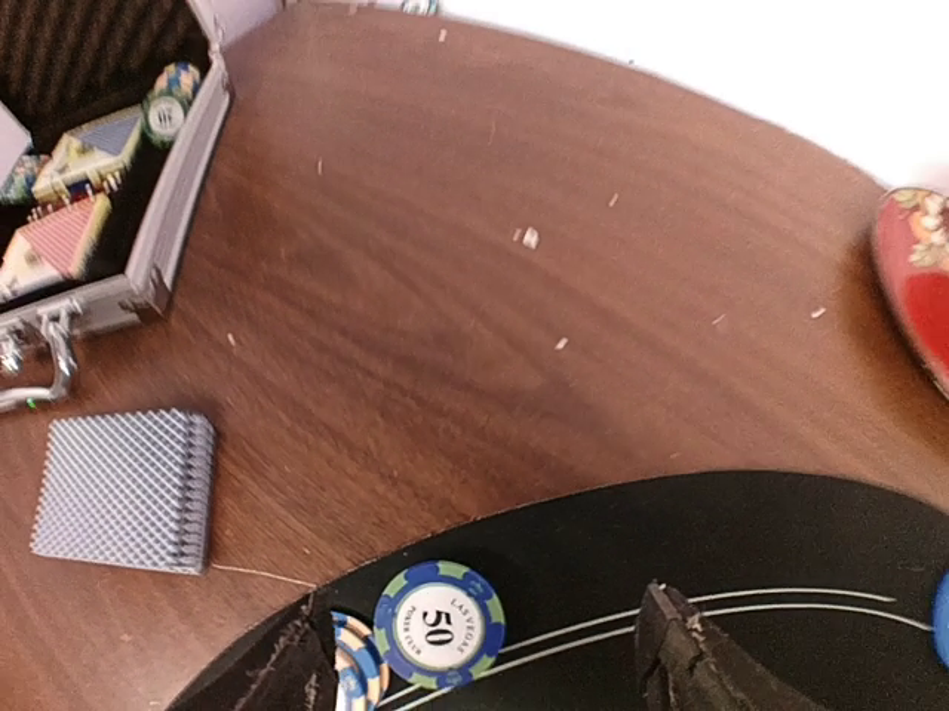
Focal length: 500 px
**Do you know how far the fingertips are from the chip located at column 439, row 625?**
0.053 meters

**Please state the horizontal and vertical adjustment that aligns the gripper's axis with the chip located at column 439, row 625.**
0.014 meters to the left, then 0.042 meters down

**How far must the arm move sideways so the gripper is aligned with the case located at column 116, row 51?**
0.274 meters to the left

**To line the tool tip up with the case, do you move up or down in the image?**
Up

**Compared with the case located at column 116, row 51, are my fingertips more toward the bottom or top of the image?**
Bottom

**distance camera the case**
0.257 meters

